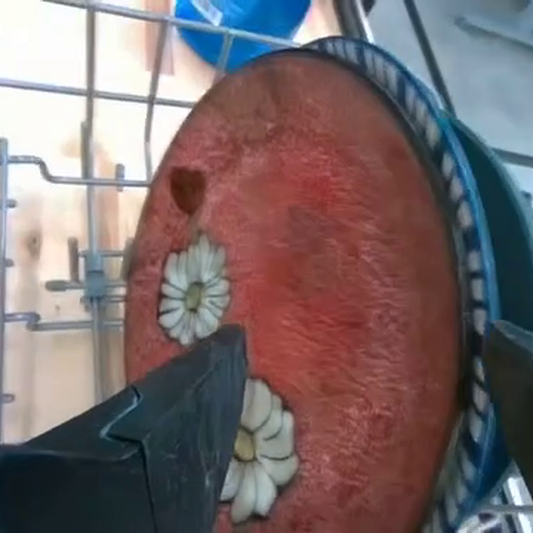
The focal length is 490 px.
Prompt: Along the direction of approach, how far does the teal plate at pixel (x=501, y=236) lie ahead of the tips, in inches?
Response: 1.6

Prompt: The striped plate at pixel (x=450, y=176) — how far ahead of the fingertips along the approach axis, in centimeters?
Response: 3.8

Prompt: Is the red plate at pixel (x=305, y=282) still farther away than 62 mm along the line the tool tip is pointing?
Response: yep

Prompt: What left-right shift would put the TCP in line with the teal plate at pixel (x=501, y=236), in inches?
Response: right: 1.5

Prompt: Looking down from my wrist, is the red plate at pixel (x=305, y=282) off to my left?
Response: yep

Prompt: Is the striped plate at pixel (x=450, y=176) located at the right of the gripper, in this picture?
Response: yep

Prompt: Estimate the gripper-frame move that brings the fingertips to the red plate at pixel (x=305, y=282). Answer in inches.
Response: left: 0.9, then down: 0.8, then forward: 3.3

